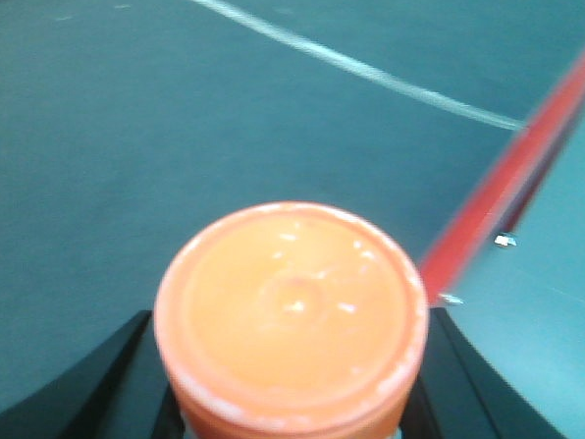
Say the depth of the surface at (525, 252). 1724 mm
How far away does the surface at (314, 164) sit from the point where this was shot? 579 mm
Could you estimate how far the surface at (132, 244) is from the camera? 482 mm
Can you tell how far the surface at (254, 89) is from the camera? 678 mm
